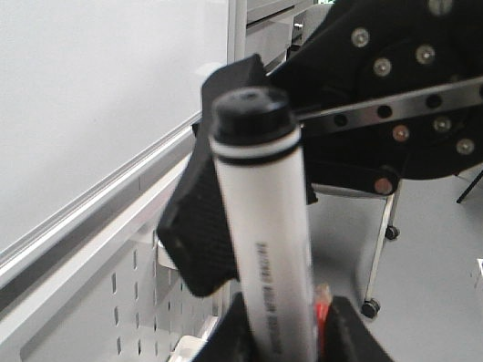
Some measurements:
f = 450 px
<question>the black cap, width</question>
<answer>1.4 cm</answer>
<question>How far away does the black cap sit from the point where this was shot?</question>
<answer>7.5 cm</answer>
